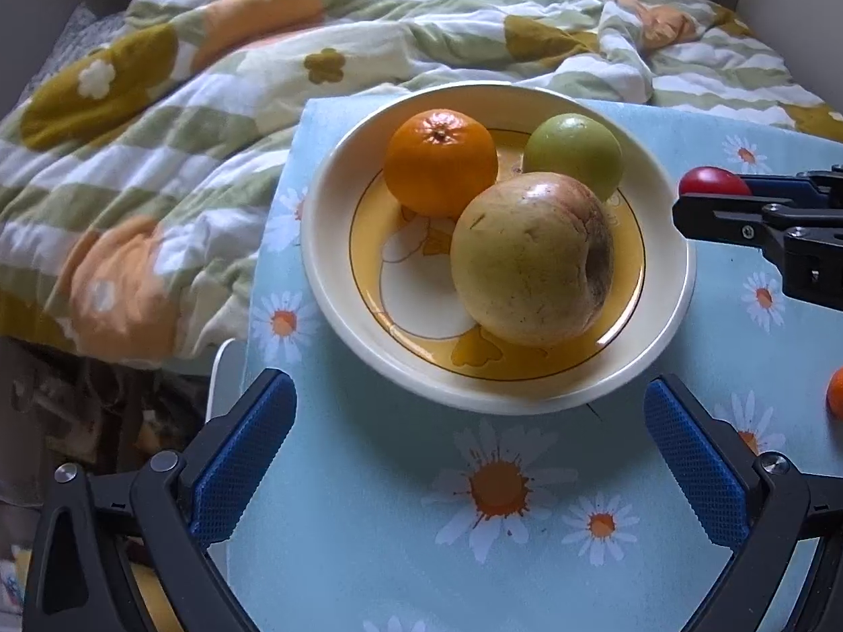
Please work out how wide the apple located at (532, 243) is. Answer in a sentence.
Edge to edge, the apple located at (532, 243) spans 6.1cm.
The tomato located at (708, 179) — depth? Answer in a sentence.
Measured from the camera, the tomato located at (708, 179) is 15.4cm away.
